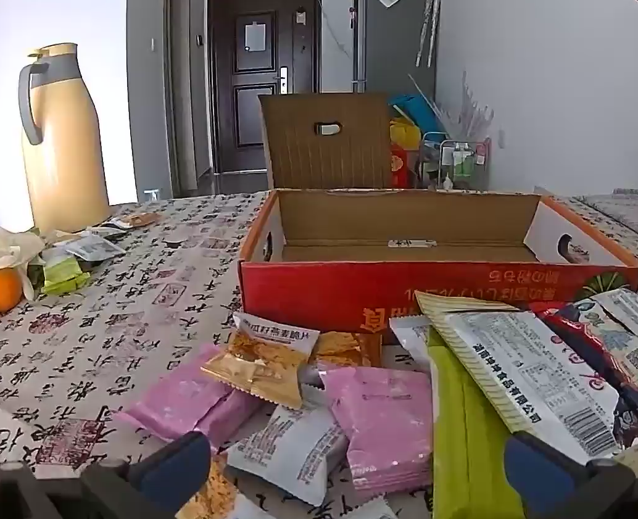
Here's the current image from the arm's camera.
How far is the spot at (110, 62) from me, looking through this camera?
2.47 m from the camera.
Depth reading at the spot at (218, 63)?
Close to 4.53 m.
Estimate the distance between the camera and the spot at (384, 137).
Looks like 1.37 m.
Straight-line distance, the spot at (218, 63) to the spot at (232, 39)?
approx 0.30 m
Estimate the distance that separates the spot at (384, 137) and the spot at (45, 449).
Somewhere around 1.28 m.
